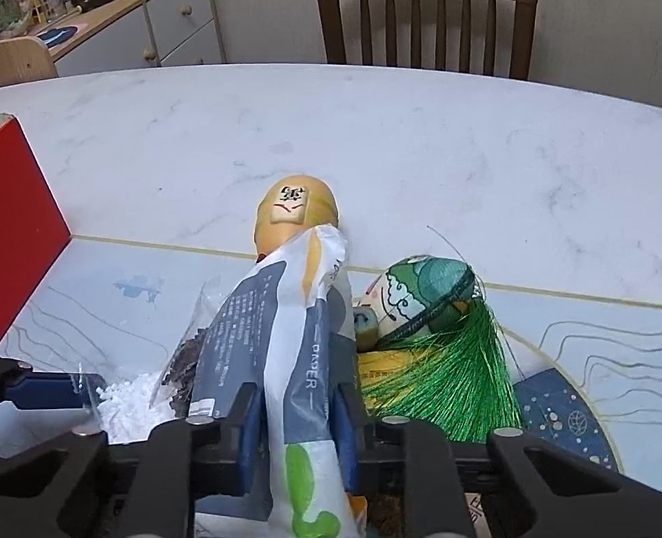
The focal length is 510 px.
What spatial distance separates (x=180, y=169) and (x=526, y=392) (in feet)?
1.028

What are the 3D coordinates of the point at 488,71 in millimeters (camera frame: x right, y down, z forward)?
(336, -412, 996)

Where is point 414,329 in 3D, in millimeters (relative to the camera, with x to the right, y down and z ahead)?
(36, 26, 221)

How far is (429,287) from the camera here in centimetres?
21.9

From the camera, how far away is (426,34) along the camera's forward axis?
101.1 cm

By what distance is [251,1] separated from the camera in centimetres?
110.5

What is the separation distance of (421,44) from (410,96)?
0.653 meters

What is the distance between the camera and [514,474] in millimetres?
74

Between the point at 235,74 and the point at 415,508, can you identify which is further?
the point at 235,74

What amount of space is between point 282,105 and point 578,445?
0.385m

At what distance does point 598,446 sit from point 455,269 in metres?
0.113

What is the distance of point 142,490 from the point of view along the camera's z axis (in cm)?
6.7

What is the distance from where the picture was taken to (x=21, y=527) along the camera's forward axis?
0.051 meters

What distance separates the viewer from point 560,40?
100.5cm

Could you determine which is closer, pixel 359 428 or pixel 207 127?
pixel 359 428

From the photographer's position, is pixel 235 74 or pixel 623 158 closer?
pixel 623 158

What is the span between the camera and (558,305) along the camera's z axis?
0.278 meters

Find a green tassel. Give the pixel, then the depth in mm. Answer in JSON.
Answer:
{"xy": [439, 358], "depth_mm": 214}
